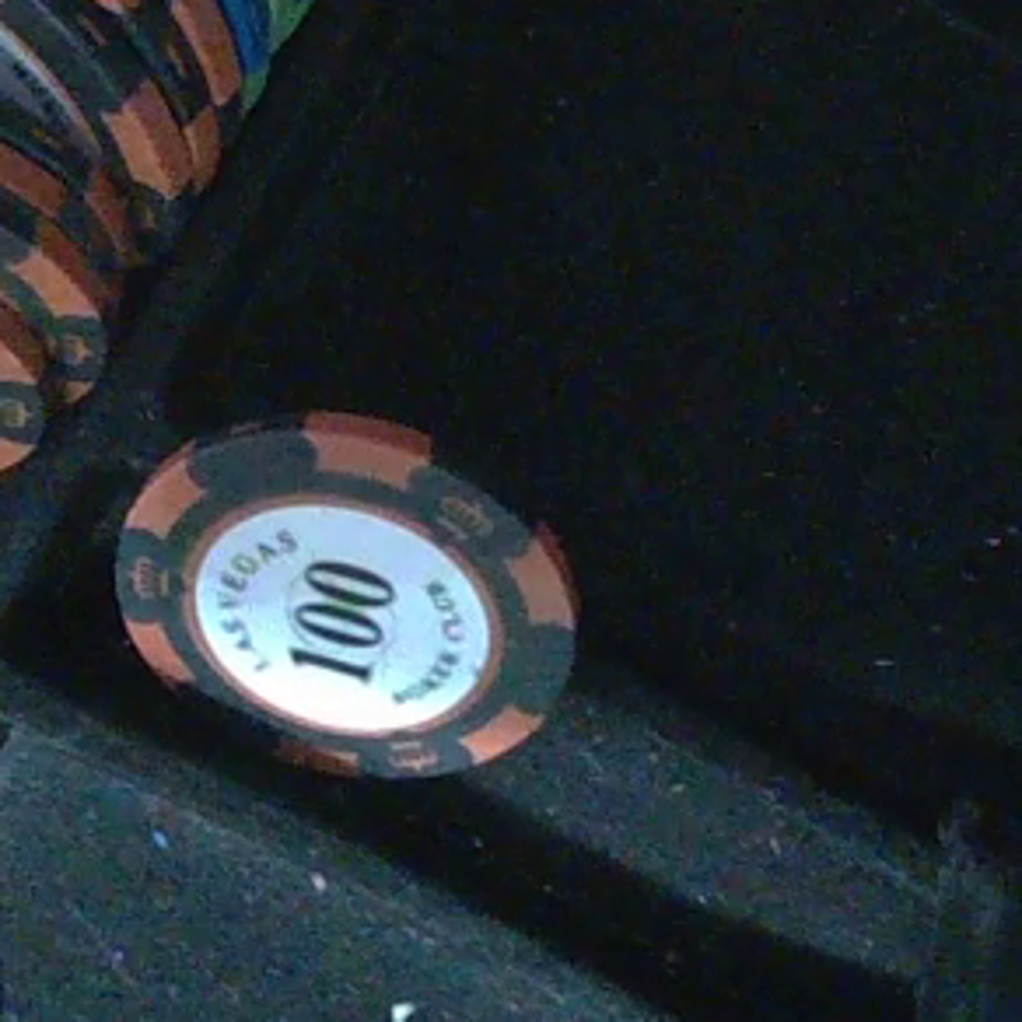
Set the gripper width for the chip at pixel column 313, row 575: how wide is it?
Around 3.8 centimeters across.
